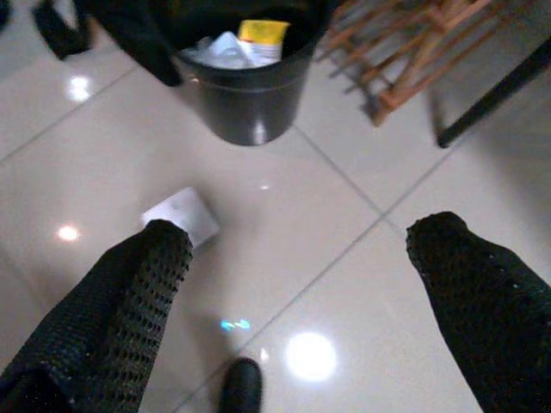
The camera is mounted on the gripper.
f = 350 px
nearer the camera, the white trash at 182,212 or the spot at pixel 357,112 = white trash at 182,212
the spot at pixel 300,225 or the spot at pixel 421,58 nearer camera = spot at pixel 421,58
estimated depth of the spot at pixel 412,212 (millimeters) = 649
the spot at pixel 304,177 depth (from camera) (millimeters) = 663
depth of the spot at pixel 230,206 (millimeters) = 644
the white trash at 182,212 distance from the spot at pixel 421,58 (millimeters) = 435
